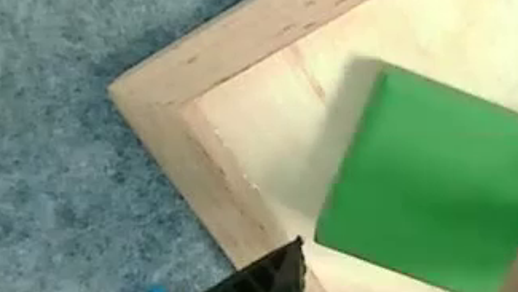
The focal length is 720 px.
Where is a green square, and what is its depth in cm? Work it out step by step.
Pixel: (447, 177)
Opposite edges: (411, 274), (478, 98)
Apparent span = √((478 - 411)² + (274 - 98)²) = 188 px
Physical span ≈ 3.5 cm
Distance = focal length · physical span / apparent span = 720 · 3.5 / 188 = 13.4 cm
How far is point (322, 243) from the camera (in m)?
0.13
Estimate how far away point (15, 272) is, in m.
0.15
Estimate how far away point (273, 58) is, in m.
0.13
